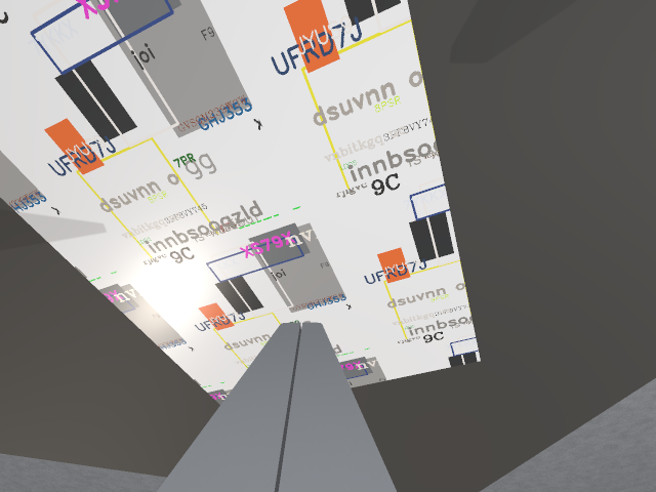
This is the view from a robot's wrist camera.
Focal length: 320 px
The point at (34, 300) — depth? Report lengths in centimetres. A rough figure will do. 20 cm
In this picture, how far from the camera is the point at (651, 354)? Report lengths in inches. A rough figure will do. 9 in
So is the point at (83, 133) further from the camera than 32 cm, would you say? no
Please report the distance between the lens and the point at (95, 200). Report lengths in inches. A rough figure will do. 6 in
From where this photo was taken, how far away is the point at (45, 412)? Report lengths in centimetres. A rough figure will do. 28 cm
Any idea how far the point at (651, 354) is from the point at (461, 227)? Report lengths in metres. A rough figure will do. 0.19 m
